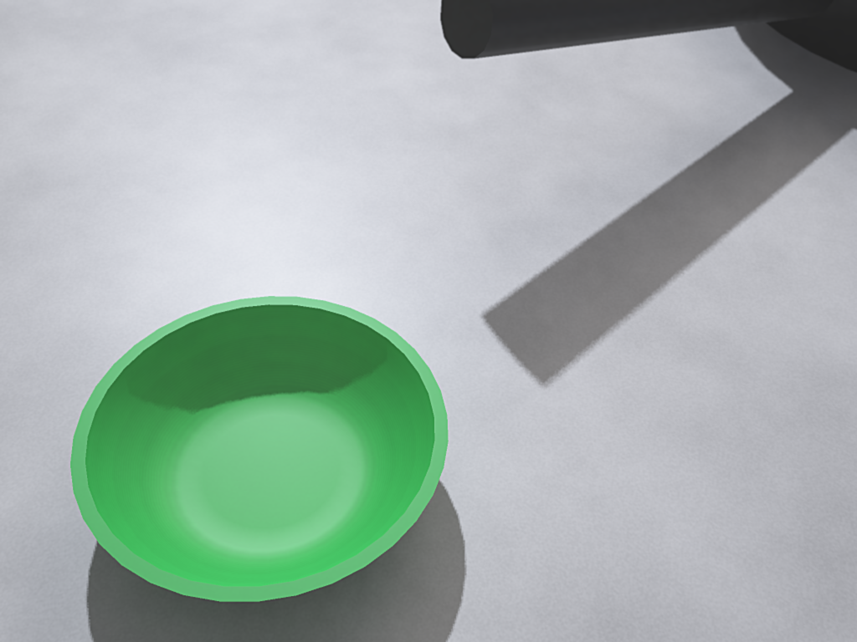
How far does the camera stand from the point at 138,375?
0.20 metres

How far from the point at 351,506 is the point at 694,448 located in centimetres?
8.7

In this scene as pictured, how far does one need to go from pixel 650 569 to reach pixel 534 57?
0.22 m

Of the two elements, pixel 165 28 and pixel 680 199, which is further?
pixel 165 28

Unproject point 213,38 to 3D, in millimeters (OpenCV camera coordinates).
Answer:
(-87, -115, 341)

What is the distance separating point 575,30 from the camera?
0.785 feet

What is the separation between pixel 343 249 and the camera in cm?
25.7

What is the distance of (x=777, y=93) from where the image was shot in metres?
0.33

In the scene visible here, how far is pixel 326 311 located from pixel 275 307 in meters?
0.01

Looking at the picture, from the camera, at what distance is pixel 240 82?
1.048ft

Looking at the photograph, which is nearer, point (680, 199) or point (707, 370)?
point (707, 370)

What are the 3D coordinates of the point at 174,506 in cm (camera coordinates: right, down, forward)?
(-5.7, 4.1, 18.9)

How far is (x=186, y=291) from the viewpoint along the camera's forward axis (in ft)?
0.79

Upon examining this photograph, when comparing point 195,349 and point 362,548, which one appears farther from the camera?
point 195,349

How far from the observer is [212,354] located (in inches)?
8.27

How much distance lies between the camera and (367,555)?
165 millimetres

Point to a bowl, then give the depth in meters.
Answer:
[259, 448], 0.201 meters

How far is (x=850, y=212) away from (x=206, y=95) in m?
0.23
